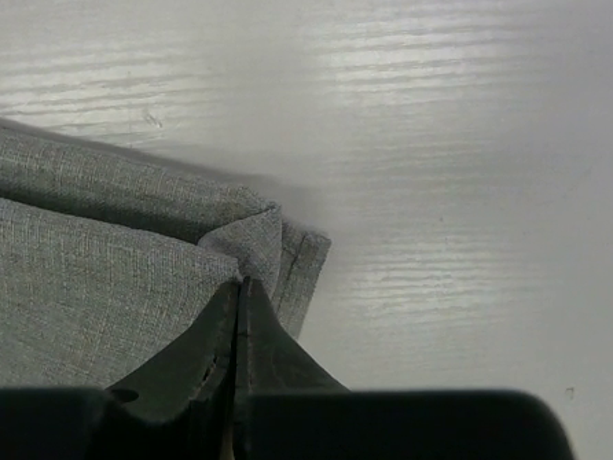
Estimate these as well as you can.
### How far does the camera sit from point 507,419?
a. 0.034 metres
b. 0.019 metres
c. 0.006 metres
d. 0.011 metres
a.

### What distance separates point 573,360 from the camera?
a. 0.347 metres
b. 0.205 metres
b.

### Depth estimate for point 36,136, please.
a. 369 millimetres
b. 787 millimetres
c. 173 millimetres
c.

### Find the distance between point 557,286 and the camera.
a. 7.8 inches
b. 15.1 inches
a.

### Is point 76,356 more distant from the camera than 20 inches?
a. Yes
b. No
b.

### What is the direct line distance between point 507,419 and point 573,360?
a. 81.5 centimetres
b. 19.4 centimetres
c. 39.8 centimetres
b.

